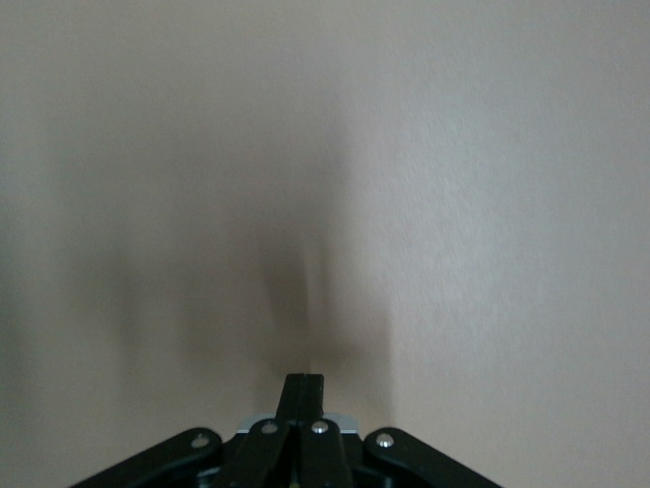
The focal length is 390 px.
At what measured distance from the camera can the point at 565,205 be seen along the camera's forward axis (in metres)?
0.160

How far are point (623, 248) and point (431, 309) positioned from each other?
8.2cm

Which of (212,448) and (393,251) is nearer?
(212,448)

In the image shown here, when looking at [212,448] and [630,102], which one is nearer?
[212,448]

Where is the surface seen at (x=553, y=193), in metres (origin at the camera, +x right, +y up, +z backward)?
(0.092, 0.022, -0.160)

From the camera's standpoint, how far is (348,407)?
0.574 ft

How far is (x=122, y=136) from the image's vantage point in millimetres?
162

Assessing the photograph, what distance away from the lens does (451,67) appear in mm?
155

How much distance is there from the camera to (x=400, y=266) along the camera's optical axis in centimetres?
16.6

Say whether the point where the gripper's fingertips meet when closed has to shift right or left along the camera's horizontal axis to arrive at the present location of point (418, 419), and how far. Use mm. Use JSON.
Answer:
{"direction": "right", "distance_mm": 51}

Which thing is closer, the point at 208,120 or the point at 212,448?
the point at 212,448

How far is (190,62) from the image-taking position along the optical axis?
157mm

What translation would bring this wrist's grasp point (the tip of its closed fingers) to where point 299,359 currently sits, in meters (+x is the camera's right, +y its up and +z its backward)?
(-0.002, 0.014, -0.008)

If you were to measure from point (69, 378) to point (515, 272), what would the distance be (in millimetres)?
204

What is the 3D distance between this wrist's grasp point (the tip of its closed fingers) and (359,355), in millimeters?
29

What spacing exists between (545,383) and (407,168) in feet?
0.364

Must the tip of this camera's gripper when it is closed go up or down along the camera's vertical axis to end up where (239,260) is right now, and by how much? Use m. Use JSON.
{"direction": "up", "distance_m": 0.057}

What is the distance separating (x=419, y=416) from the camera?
0.174 metres

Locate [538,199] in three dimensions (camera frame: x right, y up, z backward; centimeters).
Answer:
(8.6, 2.0, -16.0)

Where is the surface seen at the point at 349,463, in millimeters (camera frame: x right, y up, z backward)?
(6, -58, -107)

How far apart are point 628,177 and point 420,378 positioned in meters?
0.118

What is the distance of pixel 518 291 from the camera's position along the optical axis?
0.543 feet

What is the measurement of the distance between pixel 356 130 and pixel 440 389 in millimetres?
117

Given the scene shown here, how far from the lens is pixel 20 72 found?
0.160m

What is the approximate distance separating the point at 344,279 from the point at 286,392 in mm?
51
